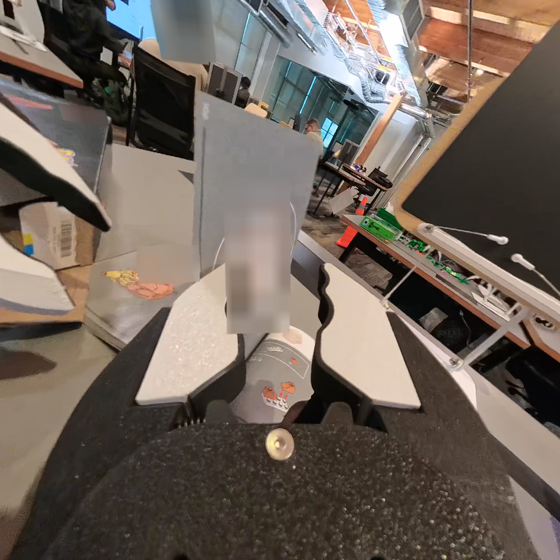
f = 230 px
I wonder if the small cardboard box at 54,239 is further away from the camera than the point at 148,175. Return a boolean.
false
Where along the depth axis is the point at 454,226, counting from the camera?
approx. 34.3cm
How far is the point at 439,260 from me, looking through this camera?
approx. 181.4cm
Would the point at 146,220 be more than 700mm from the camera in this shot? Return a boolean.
false
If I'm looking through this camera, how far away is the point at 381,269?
approx. 345.0cm
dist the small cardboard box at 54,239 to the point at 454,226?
approx. 46.6cm
